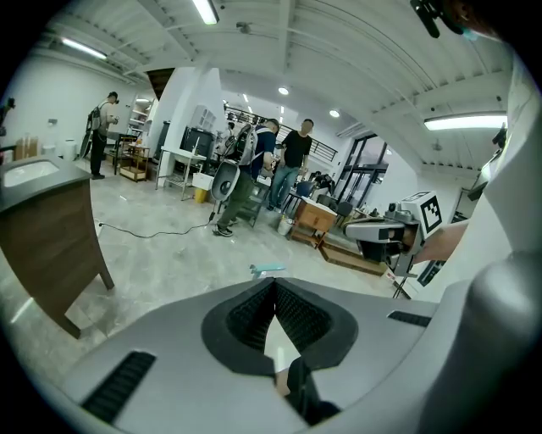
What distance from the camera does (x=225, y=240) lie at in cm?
152.5

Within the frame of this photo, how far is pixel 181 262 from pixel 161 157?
2119 mm

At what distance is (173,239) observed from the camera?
112.5 centimetres

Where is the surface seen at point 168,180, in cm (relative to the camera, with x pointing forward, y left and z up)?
(192.4, 190.9, 64.1)

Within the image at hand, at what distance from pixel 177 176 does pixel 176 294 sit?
240.0 cm

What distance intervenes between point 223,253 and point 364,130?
7.475 metres

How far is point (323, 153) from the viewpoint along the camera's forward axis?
21.904ft

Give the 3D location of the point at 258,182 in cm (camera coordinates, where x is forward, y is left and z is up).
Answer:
(191.1, 20.8, 50.8)

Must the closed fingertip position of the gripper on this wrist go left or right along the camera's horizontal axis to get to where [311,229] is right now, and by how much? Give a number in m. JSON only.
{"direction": "right", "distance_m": 0.783}

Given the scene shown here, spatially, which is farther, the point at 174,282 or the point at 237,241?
the point at 237,241

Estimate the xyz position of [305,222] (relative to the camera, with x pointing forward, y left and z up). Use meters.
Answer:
(2.108, -0.553, -0.111)

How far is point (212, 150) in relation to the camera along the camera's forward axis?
8.782 feet

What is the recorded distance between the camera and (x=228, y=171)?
137.7cm

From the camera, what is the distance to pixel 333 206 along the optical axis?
109.61 inches

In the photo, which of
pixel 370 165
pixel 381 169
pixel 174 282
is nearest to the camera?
pixel 174 282

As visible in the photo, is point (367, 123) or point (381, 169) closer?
point (367, 123)

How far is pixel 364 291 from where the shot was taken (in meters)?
1.550

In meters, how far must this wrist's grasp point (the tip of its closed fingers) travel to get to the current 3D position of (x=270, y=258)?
1.536

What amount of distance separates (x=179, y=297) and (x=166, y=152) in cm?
247.8

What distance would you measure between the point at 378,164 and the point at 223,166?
5.483m

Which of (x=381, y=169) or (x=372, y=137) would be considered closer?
(x=381, y=169)

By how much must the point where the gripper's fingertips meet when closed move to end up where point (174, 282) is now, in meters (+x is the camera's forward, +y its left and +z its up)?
(0.647, 0.746, -0.449)

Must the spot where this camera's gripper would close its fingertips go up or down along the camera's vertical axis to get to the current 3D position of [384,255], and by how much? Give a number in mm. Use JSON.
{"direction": "down", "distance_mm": 25}

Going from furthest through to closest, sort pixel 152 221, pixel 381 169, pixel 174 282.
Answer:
pixel 381 169, pixel 152 221, pixel 174 282

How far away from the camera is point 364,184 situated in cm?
460.9

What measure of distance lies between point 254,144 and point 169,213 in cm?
142.3

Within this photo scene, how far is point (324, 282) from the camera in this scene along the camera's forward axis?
1483 millimetres
